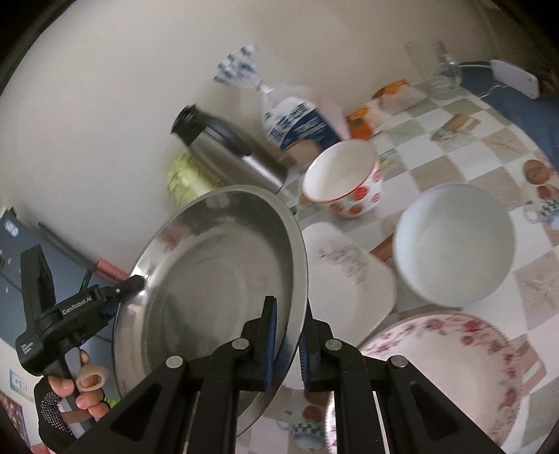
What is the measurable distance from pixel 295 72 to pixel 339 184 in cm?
29.8

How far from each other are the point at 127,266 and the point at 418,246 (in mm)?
1614

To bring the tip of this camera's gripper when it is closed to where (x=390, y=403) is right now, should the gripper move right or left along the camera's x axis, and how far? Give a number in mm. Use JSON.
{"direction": "right", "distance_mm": 35}

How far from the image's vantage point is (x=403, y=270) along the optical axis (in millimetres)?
152

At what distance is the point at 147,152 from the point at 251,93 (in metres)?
0.39

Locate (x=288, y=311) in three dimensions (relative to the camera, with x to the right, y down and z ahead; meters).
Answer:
(0.003, 0.039, 0.126)

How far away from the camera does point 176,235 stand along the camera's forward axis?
220 mm

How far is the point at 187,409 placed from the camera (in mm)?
54

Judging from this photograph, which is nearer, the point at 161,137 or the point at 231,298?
the point at 231,298

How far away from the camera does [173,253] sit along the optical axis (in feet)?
0.73

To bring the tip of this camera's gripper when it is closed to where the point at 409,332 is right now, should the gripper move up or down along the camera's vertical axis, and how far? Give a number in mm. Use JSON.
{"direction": "down", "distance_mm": 39}

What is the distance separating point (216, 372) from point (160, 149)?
0.68 metres

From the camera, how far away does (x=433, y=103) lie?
0.26 m

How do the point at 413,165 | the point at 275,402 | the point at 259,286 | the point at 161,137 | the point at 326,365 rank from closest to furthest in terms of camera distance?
the point at 326,365
the point at 259,286
the point at 275,402
the point at 413,165
the point at 161,137

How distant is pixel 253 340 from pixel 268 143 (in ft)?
1.75

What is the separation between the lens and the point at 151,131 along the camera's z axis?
483 mm

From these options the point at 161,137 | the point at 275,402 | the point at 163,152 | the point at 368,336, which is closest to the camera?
the point at 368,336

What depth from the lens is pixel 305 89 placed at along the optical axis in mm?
308

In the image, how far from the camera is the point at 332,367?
0.226ft

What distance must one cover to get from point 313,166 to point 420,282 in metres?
0.23

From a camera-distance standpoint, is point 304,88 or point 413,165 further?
point 304,88

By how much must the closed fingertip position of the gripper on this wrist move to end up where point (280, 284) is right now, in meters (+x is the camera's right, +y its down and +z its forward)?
(-0.003, -0.011, 0.012)

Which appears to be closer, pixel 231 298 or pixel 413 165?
pixel 231 298

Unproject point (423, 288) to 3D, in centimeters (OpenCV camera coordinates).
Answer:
(11.3, 3.4, 14.4)

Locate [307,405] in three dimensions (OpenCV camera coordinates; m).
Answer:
(0.028, 0.180, 0.192)

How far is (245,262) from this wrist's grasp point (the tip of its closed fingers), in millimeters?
53

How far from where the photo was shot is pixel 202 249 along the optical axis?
205mm
